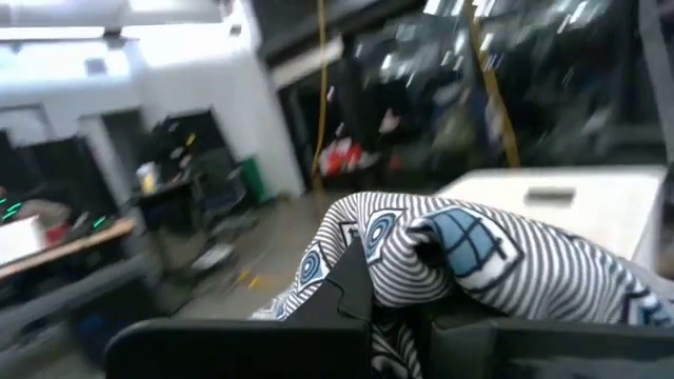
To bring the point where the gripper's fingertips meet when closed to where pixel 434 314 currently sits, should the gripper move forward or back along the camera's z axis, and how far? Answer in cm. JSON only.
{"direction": "back", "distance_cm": 4.8}

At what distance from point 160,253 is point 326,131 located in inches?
84.79

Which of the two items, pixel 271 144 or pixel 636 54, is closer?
pixel 636 54

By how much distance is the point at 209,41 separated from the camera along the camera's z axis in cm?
402.7

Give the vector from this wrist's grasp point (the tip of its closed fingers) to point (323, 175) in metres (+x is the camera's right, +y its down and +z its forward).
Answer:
(-0.204, -0.235, 4.001)

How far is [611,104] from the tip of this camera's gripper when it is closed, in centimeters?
327.8

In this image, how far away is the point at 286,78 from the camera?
4.096 meters

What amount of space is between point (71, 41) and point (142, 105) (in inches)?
32.19

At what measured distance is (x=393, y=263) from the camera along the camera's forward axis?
69 mm

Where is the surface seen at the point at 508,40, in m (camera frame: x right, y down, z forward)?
(1.451, -1.318, 2.915)

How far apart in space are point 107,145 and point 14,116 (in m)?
0.835

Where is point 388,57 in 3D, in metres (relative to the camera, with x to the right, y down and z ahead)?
(0.495, -1.398, 3.498)

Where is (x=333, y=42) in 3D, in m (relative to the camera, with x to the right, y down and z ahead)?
(-0.073, -1.662, 3.749)

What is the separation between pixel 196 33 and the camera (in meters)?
3.941

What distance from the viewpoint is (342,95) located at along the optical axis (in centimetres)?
381.0

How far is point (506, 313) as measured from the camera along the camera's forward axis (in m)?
0.063

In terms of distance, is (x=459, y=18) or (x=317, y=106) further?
(x=317, y=106)

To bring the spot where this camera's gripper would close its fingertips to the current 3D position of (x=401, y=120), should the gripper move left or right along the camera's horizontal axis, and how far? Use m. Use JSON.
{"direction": "right", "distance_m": 0.629}

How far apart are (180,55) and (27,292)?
2.948m

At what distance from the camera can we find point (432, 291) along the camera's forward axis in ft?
0.219

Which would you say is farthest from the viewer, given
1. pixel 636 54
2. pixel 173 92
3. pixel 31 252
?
pixel 173 92

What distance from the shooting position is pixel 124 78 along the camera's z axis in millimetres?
3545

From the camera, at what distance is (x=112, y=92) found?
3.476 meters

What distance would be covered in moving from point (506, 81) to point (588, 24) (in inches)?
26.32

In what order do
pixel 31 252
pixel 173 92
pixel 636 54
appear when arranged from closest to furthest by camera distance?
1. pixel 31 252
2. pixel 636 54
3. pixel 173 92

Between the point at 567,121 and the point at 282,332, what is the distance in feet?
10.977

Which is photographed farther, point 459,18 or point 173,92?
point 173,92
